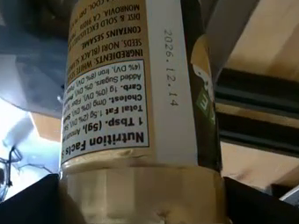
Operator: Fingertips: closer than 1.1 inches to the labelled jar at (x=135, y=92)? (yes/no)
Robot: No.
